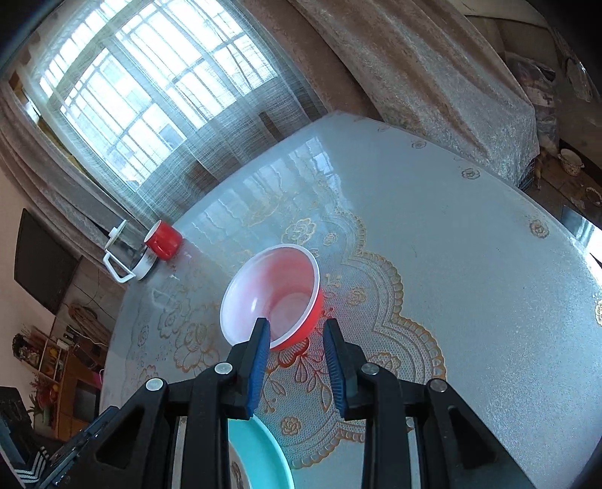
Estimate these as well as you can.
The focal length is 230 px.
**What distance separates the red bowl at column 274, row 297 from the camera in inches?**
10.6

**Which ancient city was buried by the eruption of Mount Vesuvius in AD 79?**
Pompeii

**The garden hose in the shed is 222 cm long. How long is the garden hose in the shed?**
222 cm

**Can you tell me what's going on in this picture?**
A black two-fingered gripper is held over a shiny, gold-patterned tabletop with a bowl, a plate, a mug and a glass pitcher on it, near a curtained window.

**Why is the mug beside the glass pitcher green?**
It isn't green; it's red.

**How far off is the teal plate at column 259, row 448 from whoever took this picture in inches?**
6.5

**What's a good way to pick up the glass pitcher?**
Gently, by its white handle.

